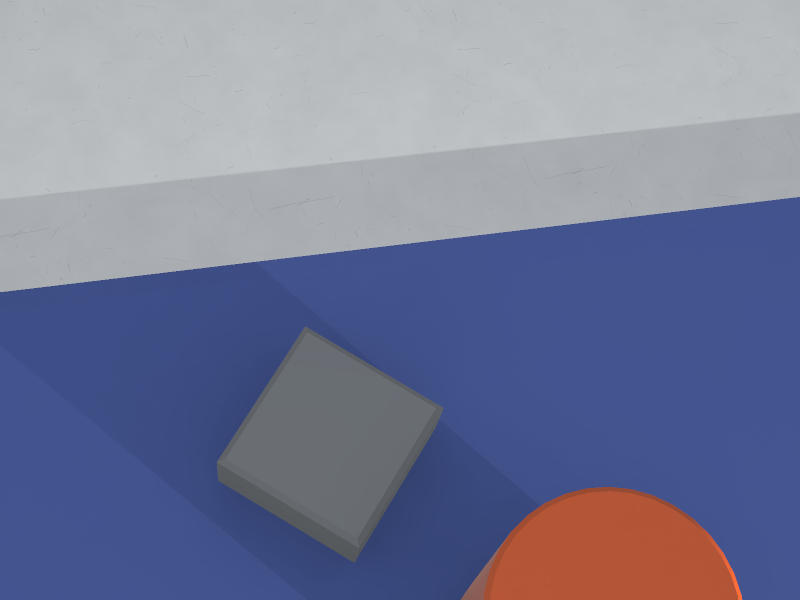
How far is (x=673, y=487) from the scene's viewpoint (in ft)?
1.171

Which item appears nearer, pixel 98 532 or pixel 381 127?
pixel 98 532

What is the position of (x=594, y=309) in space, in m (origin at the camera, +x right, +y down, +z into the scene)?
(0.044, 0.002, 0.369)

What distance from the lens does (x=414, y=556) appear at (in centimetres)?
34.7

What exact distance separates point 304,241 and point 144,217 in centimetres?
19.9

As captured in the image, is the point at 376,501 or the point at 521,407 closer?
the point at 376,501

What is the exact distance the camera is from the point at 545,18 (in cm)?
213.8

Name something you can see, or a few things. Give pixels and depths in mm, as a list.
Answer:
- block [328, 443]: 334 mm

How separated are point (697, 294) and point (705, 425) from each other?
3.1cm

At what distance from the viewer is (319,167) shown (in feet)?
6.689

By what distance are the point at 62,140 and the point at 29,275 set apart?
182 millimetres

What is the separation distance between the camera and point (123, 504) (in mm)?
345

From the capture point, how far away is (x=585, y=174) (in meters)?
2.068

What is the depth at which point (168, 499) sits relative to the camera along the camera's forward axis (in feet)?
1.136

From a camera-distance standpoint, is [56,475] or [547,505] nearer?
[547,505]

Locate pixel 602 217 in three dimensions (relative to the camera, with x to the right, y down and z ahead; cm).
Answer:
(25.6, -10.4, 205.0)

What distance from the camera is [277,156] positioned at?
2.039m

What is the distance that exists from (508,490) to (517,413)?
0.018 metres
